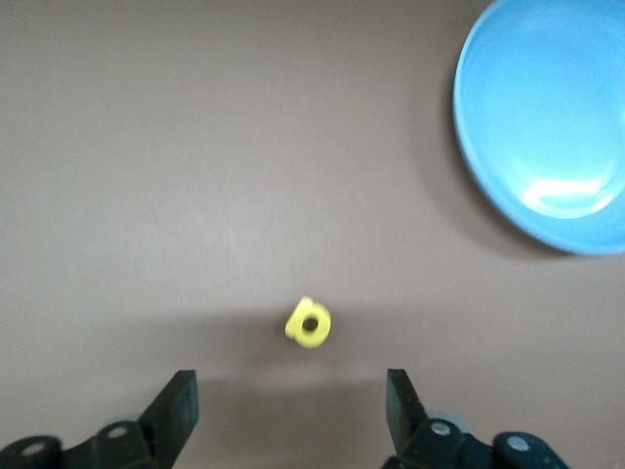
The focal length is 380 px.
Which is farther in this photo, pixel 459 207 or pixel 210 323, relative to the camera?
pixel 459 207

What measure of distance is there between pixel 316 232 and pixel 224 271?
2.52 inches

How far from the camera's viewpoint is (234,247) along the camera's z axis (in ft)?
0.784

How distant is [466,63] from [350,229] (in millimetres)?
135

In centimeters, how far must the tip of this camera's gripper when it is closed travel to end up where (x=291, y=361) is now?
7.5

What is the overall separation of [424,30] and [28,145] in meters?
0.274

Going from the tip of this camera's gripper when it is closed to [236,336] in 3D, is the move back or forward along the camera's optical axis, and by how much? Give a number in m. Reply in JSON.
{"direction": "forward", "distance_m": 0.069}

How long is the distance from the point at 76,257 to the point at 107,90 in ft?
0.346

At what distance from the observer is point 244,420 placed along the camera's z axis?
0.229 meters

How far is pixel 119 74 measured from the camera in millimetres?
237

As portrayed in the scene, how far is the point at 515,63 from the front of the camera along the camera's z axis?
0.274 meters

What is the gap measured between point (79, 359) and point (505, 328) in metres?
0.274

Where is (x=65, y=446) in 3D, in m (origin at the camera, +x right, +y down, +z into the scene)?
(-0.141, 0.117, 0.213)

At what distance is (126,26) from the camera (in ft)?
0.789

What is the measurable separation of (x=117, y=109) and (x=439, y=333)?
25.4cm

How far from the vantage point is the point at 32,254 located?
0.220m

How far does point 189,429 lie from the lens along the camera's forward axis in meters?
0.146

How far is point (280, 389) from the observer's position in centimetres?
23.5

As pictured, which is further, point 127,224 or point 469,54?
point 469,54

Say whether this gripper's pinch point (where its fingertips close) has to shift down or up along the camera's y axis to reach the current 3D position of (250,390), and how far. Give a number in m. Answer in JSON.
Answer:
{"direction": "down", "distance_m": 0.031}

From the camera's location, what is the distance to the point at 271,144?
0.249 m

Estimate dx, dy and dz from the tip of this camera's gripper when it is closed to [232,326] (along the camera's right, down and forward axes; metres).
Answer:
(-0.041, -0.008, 0.070)

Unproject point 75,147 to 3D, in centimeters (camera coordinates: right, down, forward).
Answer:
(-14.7, -5.6, 22.9)

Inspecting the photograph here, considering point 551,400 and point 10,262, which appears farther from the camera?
point 551,400

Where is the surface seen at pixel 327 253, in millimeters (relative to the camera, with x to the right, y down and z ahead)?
(8, 10, 248)
